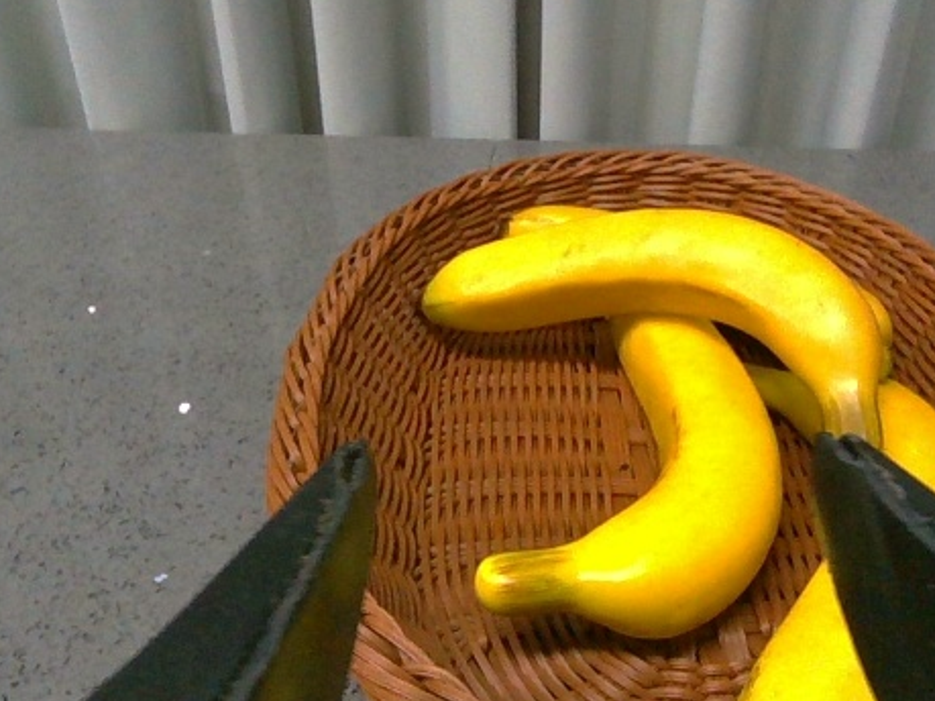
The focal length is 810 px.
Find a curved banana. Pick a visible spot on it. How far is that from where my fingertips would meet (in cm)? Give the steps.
Where the fingertips would meet: pixel (563, 457), depth ≈ 10.0 cm
Curved banana: pixel (736, 270), depth ≈ 30.6 cm
Ahead = object depth - fingertip depth = 30.6 - 10.0 = 20.6 cm
Right of the fingertips ≈ 8.1 cm
Down from the fingertips ≈ -2.4 cm
Distance = √(ahead² + right² + down²) = √(20.6² + 8.1² + (-2.4)²) = 22.3 cm
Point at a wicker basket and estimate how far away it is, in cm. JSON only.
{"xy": [510, 439], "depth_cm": 32.4}
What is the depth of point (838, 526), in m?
0.092
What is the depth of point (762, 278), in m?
0.300
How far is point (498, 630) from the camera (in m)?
0.253
